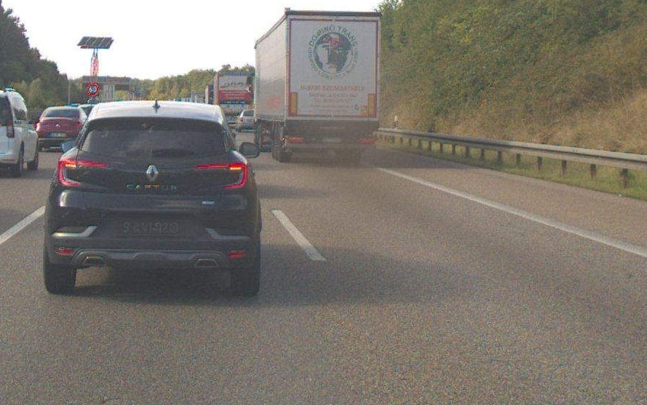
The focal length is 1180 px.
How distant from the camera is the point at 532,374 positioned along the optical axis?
23.4 feet

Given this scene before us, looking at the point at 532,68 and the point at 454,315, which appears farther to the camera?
the point at 532,68

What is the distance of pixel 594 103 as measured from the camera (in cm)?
3832

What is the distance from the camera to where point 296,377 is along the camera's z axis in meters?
6.92

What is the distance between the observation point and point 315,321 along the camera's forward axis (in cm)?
858

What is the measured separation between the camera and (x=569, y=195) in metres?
22.0

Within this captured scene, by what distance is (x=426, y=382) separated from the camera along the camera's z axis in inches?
272

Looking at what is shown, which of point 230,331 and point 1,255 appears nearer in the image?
point 230,331

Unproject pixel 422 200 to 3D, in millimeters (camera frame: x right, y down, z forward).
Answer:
(1684, -42, 20403)

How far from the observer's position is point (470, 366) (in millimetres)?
7371

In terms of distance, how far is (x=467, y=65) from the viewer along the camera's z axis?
185 feet

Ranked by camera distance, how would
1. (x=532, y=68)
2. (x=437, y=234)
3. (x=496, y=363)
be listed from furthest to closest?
(x=532, y=68) → (x=437, y=234) → (x=496, y=363)

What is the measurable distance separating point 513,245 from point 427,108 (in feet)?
160

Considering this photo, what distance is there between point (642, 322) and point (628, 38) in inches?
1466

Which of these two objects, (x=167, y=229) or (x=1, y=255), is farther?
(x=1, y=255)

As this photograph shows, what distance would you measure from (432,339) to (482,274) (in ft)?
11.0

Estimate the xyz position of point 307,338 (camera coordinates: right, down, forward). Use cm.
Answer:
(-11, 87, 806)

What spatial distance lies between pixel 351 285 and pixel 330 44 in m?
21.2

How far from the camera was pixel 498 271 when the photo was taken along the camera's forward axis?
455 inches

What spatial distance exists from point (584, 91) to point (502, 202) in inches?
817

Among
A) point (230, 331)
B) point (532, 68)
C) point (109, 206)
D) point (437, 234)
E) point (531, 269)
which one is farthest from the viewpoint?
point (532, 68)

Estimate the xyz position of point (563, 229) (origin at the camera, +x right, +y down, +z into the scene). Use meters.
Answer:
(3.13, 0.33, 15.82)

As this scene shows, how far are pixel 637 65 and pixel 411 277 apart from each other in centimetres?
2884
